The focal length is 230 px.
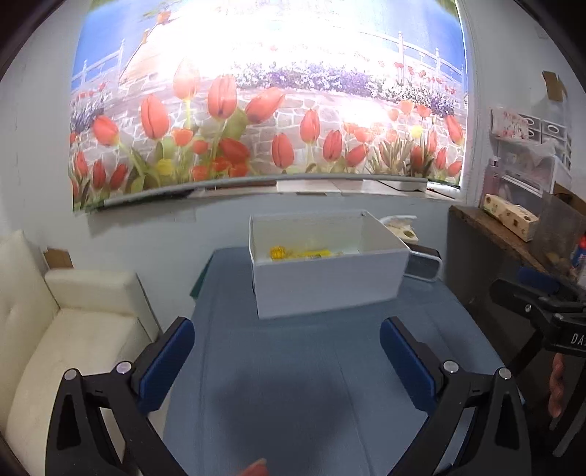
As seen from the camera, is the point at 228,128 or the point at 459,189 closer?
the point at 228,128

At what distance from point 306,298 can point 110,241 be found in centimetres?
76.6

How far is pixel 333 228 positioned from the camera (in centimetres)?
55.7

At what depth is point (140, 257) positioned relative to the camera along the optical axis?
2.300 feet

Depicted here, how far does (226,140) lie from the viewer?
0.530 meters

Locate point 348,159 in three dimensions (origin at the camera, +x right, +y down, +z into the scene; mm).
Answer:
(177, -282, 615)

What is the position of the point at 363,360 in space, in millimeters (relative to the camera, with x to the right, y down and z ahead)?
(118, 168, 313)

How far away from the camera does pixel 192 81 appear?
418 millimetres

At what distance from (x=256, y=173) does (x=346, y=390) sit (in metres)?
0.554

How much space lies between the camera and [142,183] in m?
0.529

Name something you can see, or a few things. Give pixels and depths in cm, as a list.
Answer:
- table [293, 366]: 31.0 cm

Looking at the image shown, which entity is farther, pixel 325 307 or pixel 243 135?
pixel 243 135

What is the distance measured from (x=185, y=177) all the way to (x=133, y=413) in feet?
2.045

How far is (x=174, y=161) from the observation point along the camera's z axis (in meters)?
0.527

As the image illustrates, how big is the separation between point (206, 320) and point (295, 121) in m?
0.531

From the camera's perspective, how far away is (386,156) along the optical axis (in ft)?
2.057

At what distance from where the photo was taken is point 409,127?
0.576 meters

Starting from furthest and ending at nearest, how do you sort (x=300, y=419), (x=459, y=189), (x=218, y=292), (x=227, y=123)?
(x=459, y=189), (x=227, y=123), (x=218, y=292), (x=300, y=419)
